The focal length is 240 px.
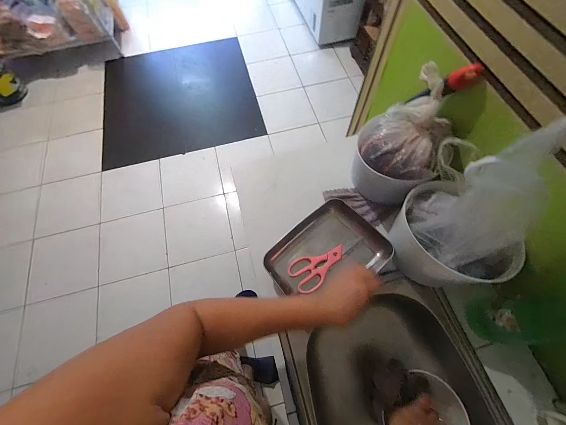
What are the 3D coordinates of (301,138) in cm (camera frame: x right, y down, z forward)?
(13.3, -54.0, 174.8)

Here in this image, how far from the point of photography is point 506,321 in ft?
1.404

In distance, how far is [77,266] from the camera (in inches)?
57.30

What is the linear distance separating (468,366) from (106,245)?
1.730m

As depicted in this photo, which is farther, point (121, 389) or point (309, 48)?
point (309, 48)

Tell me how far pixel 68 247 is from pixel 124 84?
142.5 centimetres

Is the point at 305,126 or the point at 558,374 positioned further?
the point at 305,126

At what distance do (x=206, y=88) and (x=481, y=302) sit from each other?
2.212 m

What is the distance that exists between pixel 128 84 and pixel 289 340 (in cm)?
243.7

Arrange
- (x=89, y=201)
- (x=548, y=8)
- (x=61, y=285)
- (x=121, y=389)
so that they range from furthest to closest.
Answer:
1. (x=89, y=201)
2. (x=61, y=285)
3. (x=548, y=8)
4. (x=121, y=389)

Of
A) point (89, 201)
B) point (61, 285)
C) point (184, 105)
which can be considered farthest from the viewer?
point (184, 105)

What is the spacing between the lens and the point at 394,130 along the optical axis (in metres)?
0.507

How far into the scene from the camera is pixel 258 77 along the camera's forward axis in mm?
2110

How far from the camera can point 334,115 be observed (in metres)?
2.057

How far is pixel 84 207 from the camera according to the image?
158.8 cm

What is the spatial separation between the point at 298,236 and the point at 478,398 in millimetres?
478

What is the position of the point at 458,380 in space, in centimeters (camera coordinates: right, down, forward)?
(36.7, 35.0, 50.3)

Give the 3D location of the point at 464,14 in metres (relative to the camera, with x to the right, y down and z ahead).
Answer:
(0.373, -0.405, 0.493)

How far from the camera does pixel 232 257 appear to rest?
4.617ft

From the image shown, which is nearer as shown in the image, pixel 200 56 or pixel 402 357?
pixel 402 357

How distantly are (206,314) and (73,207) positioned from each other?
176.0 centimetres

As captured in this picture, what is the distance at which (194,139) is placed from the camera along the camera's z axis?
195.1cm

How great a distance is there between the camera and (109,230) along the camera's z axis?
147.8 centimetres
